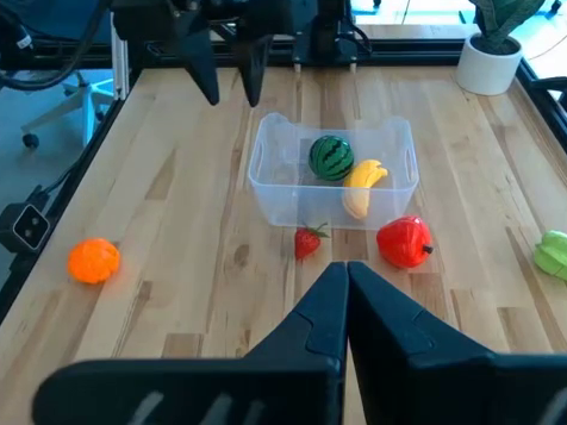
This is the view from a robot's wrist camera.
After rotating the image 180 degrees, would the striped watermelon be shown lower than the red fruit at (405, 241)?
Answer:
yes
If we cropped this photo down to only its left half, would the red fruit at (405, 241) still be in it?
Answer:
no
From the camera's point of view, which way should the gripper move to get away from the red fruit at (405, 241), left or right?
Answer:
left
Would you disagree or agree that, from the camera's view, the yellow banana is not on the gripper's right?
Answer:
disagree
